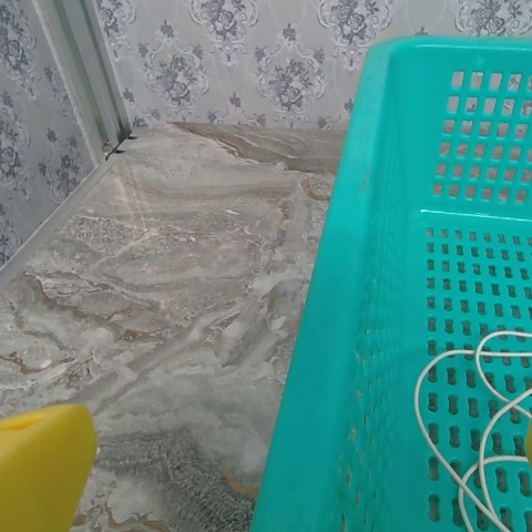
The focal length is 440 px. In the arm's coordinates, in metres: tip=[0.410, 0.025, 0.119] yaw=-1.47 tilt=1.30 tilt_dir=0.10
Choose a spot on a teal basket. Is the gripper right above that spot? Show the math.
Teal basket: at (491, 204)
Going straight down, the gripper lands at: (309, 430)
Error right in the picture ~ 0.119 m
Error up in the picture ~ 0.193 m
Picture right, in the arm's axes = (cos(yaw), sin(yaw)) = (cos(-1.47), sin(-1.47)) = (0.101, -0.995)
Picture up, in the arm's axes = (-sin(yaw), cos(yaw)) = (0.995, 0.101)
Move = error right * picture right + error up * picture up = 0.119 * (0.101, -0.995) + 0.193 * (0.995, 0.101) = (0.204, -0.099) m
Target = tip + move = (0.410, 0.025) + (0.204, -0.099) = (0.614, -0.074) m
Distance to move = sqrt(0.204**2 + (-0.099)**2) = 0.227 m
Lined up (within 0.02 m)? 0.227 >= 0.02, so no
